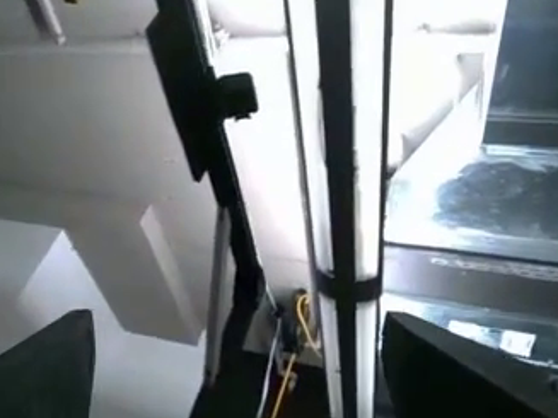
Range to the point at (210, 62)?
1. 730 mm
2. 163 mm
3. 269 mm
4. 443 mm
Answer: 1
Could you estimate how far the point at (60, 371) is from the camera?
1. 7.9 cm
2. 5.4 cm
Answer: 1
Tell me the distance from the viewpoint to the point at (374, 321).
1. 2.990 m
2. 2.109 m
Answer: 2
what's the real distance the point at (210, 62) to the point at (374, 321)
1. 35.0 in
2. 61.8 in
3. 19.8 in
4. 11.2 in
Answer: 2
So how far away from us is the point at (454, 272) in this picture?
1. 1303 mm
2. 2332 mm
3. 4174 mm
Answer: 2
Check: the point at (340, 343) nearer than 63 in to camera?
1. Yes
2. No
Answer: 2
